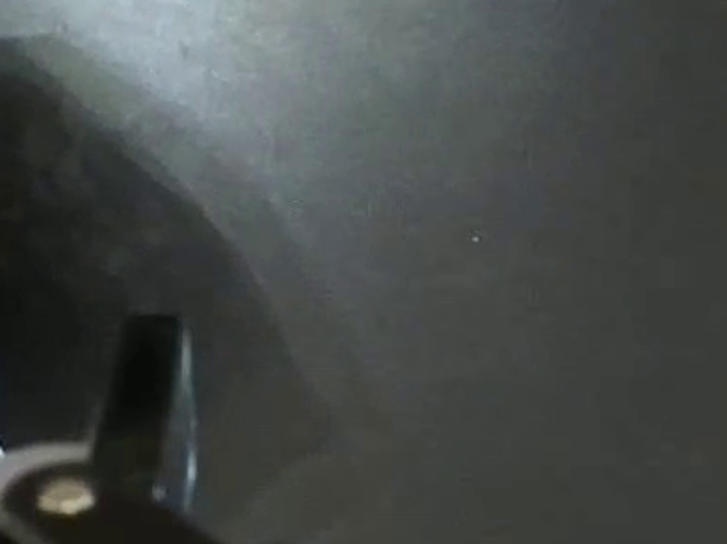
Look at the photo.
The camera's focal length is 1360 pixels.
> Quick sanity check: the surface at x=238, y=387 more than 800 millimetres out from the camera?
no
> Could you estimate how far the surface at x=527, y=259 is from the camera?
Looks like 420 millimetres.
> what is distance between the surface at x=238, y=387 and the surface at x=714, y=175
Looks like 163 millimetres.
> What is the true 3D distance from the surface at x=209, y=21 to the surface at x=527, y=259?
Straight line: 123 millimetres.
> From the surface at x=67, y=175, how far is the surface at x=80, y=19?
Roughly 51 millimetres.
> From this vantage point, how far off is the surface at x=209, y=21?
I'd estimate 424 millimetres.
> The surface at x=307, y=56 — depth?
Depth: 420 millimetres.
